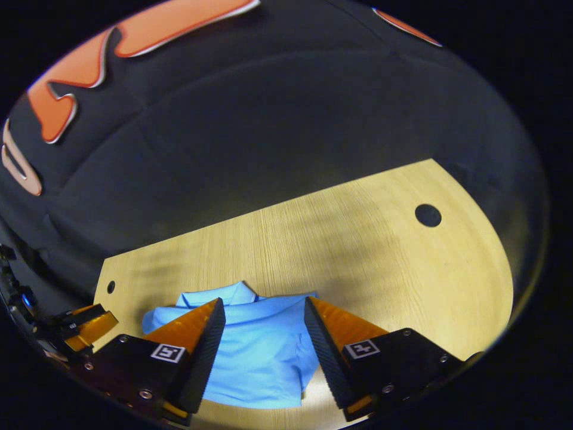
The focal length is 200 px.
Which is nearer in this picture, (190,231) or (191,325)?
(191,325)

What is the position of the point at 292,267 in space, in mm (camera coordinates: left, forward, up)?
(-10, 281, -89)

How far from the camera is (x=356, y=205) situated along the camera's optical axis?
330mm

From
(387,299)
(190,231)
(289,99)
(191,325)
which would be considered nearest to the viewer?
(191,325)

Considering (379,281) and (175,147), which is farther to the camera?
(379,281)

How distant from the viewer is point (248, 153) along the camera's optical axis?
0.23 m

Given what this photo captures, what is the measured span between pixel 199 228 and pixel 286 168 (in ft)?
0.80

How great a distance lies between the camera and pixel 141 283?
0.32 meters

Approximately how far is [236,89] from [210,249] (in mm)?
313

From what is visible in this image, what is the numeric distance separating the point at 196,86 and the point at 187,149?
0.09 meters

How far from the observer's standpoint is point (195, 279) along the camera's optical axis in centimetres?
30.4

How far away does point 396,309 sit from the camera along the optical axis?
192 millimetres

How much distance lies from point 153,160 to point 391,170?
0.44 metres

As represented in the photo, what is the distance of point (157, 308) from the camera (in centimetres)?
25.1

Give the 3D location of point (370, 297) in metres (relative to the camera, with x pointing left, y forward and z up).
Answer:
(-0.116, 0.215, -0.121)

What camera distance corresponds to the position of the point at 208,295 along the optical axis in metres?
0.27

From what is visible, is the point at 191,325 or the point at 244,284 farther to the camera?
the point at 244,284

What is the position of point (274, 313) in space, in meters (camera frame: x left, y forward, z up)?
(0.011, 0.228, -0.152)

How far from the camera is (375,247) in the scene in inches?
10.44

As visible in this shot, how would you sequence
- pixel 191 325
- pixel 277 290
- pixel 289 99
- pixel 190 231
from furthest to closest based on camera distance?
pixel 190 231 → pixel 277 290 → pixel 289 99 → pixel 191 325

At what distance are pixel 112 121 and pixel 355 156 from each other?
34.8 centimetres

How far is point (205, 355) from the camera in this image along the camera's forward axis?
0.07 m

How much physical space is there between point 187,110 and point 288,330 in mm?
320
